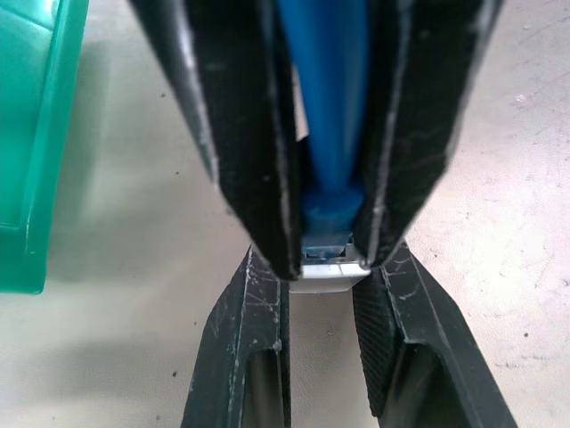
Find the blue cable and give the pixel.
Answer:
(331, 133)

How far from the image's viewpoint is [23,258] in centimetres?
8.9

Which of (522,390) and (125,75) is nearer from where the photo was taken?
(522,390)

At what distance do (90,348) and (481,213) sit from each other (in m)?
0.119

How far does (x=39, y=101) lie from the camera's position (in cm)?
9.9

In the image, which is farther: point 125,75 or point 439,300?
point 125,75

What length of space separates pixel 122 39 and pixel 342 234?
0.129 meters

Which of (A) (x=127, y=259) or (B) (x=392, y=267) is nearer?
(B) (x=392, y=267)

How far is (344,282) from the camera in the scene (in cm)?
7.8

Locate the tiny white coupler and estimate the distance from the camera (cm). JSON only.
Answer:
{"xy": [331, 278], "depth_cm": 7.3}

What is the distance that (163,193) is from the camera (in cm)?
11.2

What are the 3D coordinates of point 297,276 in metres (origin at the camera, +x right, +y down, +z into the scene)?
(0.002, 0.011, 0.061)

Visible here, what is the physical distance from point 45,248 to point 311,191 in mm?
78

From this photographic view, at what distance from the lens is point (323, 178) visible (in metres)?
0.054

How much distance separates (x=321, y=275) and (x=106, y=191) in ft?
0.270

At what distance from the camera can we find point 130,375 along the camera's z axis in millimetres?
97

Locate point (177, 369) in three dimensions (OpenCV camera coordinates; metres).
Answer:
(-0.030, 0.043, 0.096)

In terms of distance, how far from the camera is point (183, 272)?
0.339 ft

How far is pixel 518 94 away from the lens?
109 millimetres
